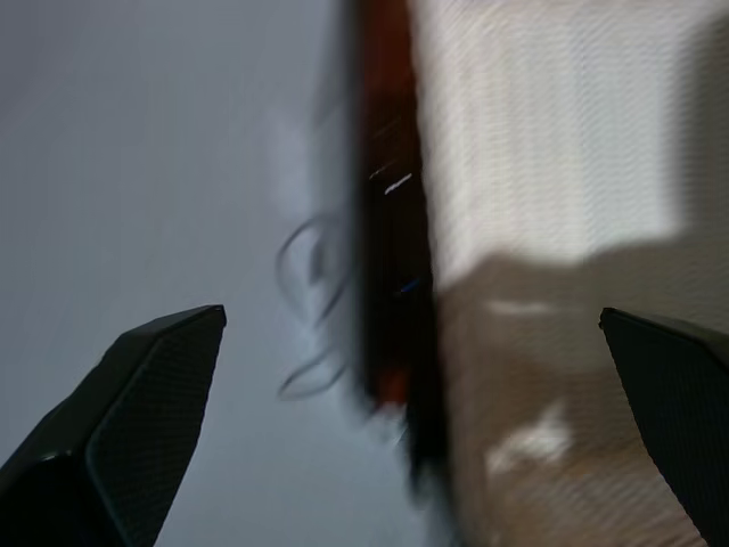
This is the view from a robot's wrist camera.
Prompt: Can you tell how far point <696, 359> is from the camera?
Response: 80 mm.

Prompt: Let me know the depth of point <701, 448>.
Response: I'd say 83 mm.

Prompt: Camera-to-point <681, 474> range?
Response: About 87 mm from the camera.

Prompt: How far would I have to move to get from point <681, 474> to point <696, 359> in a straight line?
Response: The distance is about 26 mm.

